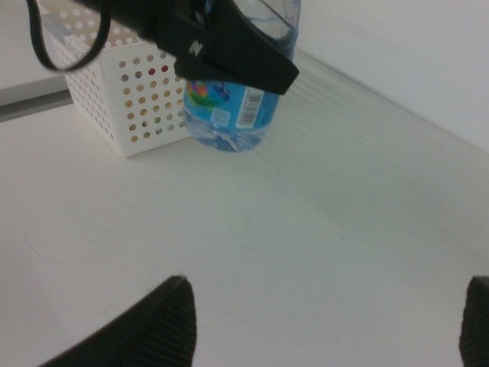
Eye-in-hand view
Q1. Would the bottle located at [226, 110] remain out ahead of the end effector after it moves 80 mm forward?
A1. yes

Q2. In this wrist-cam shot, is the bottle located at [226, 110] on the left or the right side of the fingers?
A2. I'd say left.

